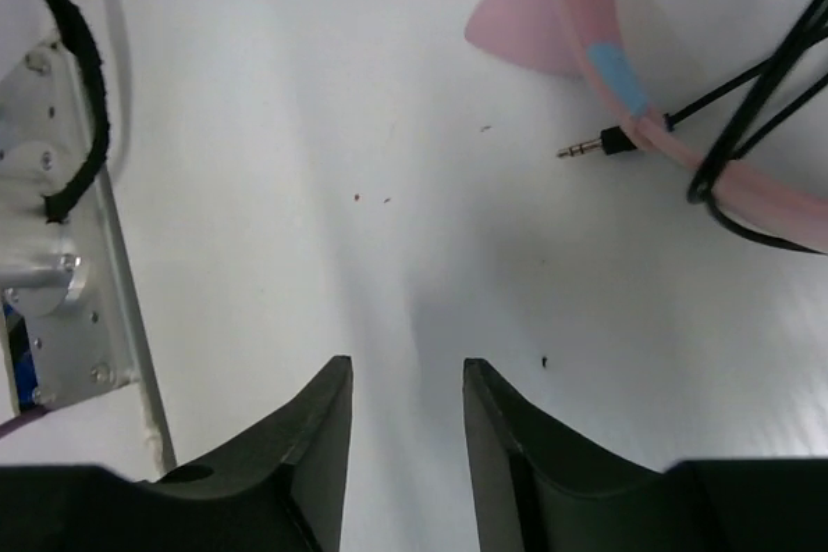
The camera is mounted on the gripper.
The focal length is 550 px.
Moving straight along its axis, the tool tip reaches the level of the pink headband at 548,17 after 10.2 cm.
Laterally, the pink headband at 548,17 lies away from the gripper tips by 4.7 cm right.
